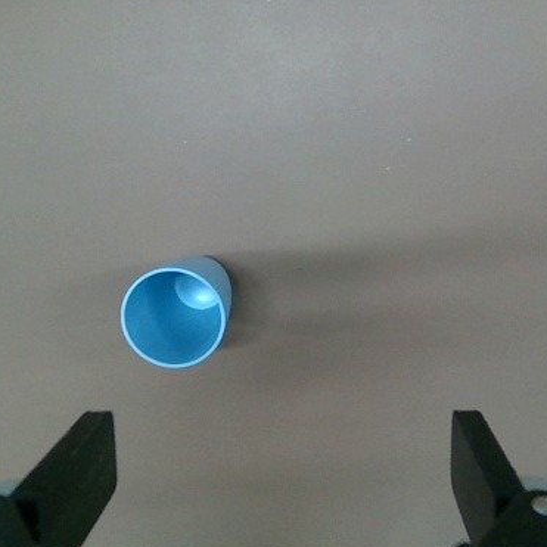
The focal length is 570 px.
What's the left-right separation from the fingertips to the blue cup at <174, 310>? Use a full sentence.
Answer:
Measured sideways from the fingers, the position of the blue cup at <174, 310> is 12.3 cm to the left.
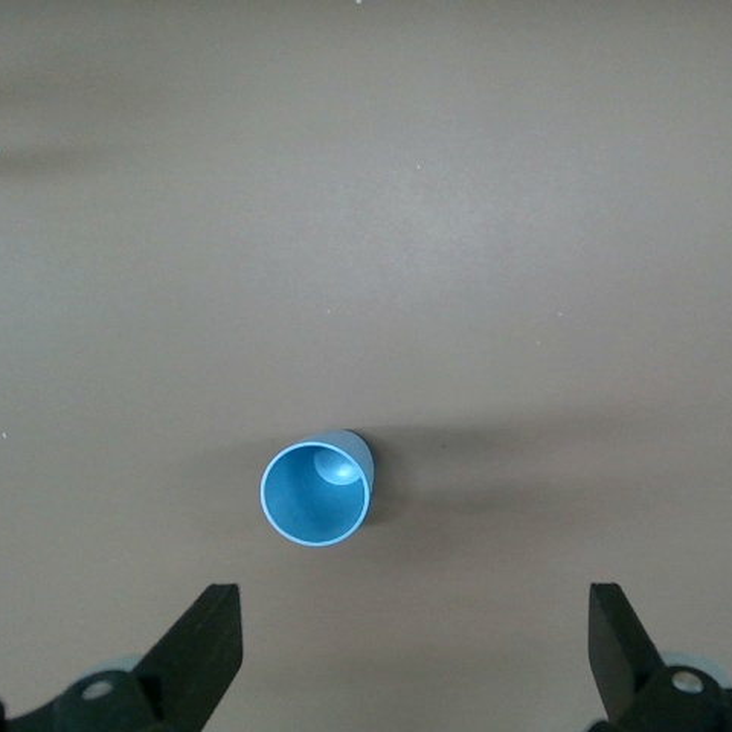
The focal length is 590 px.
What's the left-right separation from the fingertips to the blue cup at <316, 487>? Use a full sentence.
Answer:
Measured sideways from the fingers, the position of the blue cup at <316, 487> is 11.0 cm to the left.
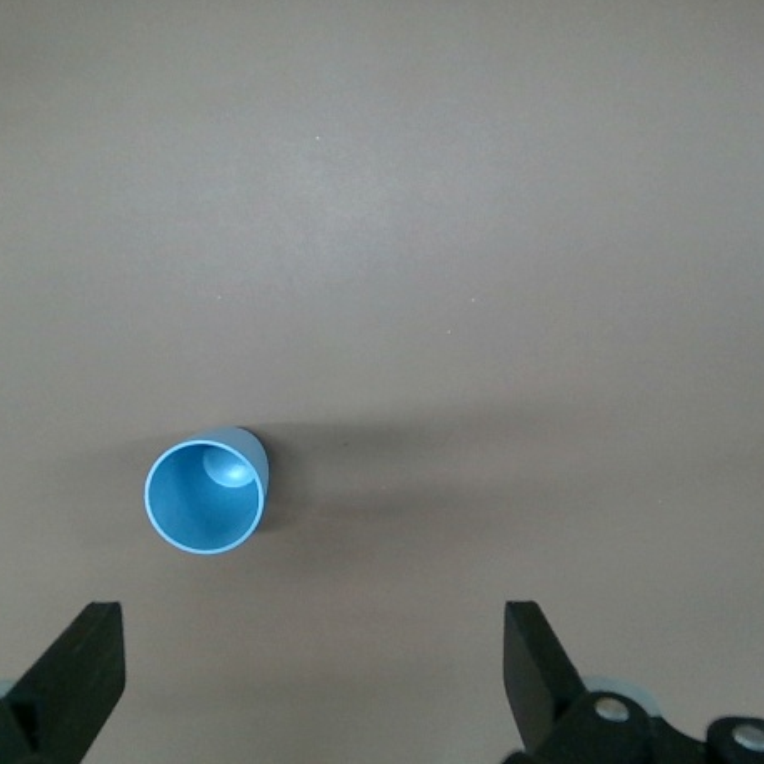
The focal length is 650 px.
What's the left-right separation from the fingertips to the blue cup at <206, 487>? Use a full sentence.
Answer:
Measured sideways from the fingers, the position of the blue cup at <206, 487> is 11.1 cm to the left.
